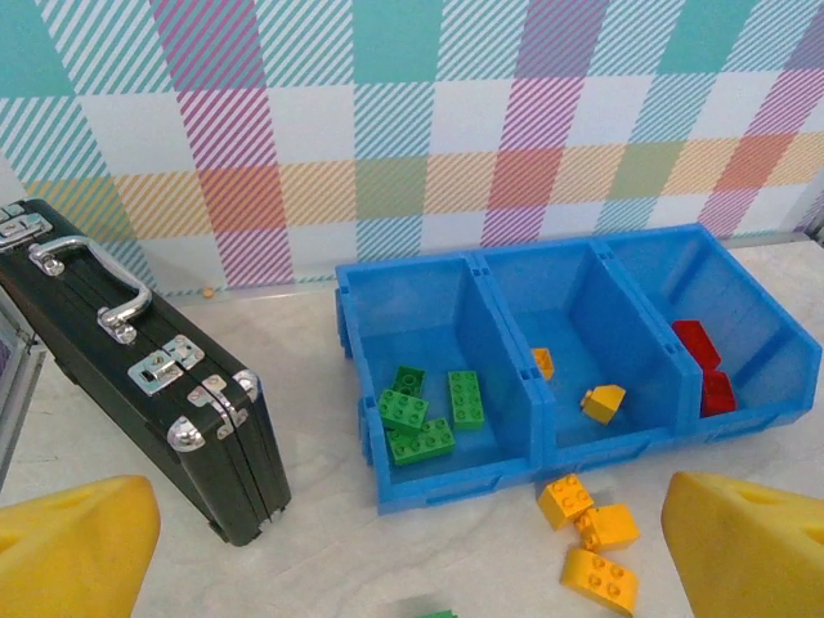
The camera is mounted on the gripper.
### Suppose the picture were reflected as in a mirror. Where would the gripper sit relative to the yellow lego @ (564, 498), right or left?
Right.

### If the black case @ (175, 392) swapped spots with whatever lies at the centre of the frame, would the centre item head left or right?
Left.

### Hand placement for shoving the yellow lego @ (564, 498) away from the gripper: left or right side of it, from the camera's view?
Left.

